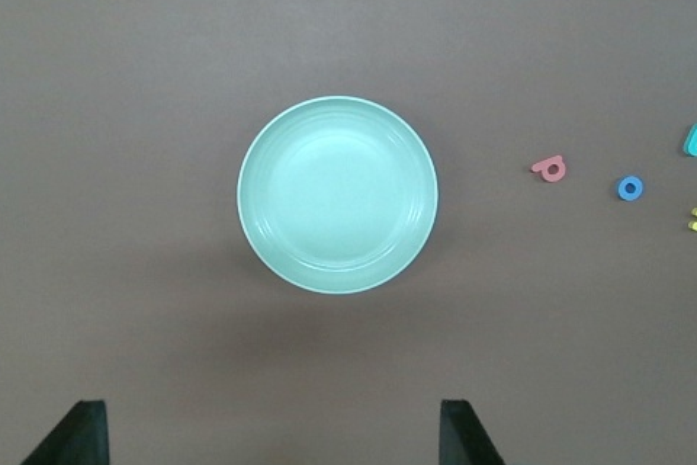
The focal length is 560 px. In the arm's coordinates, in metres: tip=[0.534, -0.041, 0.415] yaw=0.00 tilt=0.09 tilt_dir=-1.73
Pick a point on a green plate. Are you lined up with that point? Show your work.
Green plate: pixel (337, 178)
Going straight down, the gripper lands at: (306, 189)
Error right in the image ≈ 0.031 m
Error up in the image ≈ 0.011 m
Image right, in the arm's axes = (cos(yaw), sin(yaw)) = (cos(0.00), sin(0.00)) = (1.000, 0.000)
Image up, in the arm's axes = (-sin(yaw), cos(yaw)) = (0.000, 1.000)
Move = error right × image right + error up × image up = 0.031 × (1.000, 0.000) + 0.011 × (0.000, 1.000) = (0.031, 0.011) m
New position = tip + move = (0.534, -0.041) + (0.031, 0.011) = (0.565, -0.030) m
Distance to move = √(0.031² + 0.011²) = 0.033 m
Lined up (within 0.02 m)? 0.033 ≥ 0.02, so no
